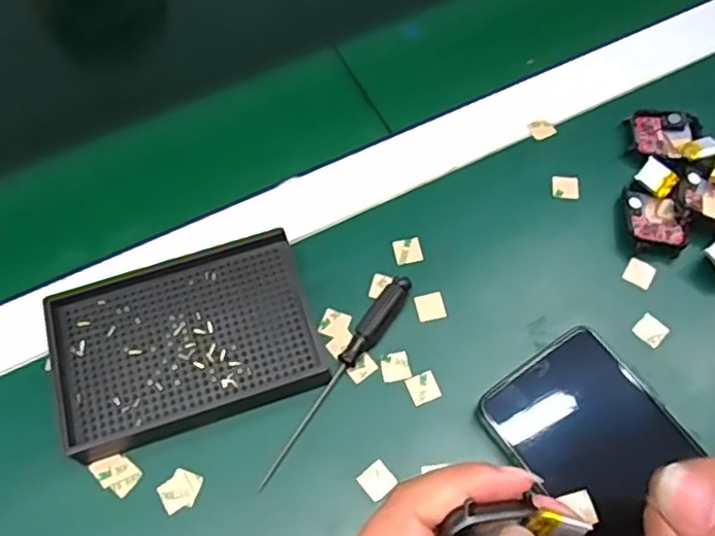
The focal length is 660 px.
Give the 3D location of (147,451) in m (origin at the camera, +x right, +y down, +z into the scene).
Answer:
(-0.110, 0.096, 0.345)

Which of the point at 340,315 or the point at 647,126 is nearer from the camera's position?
the point at 340,315

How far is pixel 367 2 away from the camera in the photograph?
1.765m

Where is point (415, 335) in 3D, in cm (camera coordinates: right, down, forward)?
(3.3, 3.8, 36.8)

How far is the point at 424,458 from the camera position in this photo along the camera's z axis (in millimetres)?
340

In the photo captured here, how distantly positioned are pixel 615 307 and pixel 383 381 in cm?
14.0

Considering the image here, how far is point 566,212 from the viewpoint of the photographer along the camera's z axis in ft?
1.314

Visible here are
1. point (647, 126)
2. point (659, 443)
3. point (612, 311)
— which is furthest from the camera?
point (647, 126)

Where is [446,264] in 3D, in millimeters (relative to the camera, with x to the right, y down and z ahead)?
(53, -2, 388)

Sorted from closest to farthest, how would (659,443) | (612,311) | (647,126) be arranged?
(659,443)
(612,311)
(647,126)

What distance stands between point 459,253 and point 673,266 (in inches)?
4.89

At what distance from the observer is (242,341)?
35.6 centimetres

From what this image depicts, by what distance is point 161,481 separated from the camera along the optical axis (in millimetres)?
338

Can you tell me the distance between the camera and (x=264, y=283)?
0.371 m

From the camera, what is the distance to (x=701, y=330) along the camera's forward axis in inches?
14.41

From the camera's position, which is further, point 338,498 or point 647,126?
point 647,126

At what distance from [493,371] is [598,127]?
18.4 centimetres

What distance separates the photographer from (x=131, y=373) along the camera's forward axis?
1.147 feet

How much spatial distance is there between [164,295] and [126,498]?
0.108m

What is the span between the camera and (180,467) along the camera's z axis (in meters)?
0.341

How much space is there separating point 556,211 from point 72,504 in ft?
1.036

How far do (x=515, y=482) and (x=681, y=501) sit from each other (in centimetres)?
5.3
